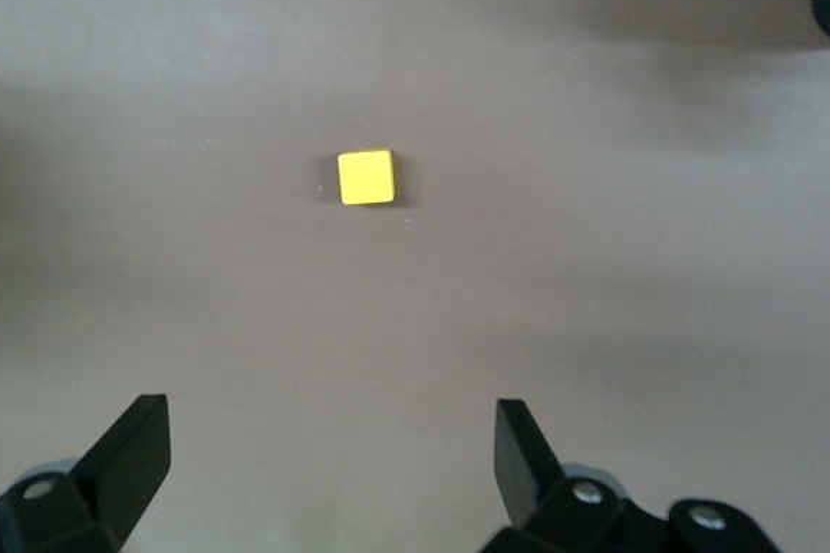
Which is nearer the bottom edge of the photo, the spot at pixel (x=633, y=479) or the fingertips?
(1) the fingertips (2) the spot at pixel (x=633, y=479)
(2) the spot at pixel (x=633, y=479)
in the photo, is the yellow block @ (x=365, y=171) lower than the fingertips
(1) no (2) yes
(1) no
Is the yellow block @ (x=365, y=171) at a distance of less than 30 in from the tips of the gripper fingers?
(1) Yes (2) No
(1) Yes
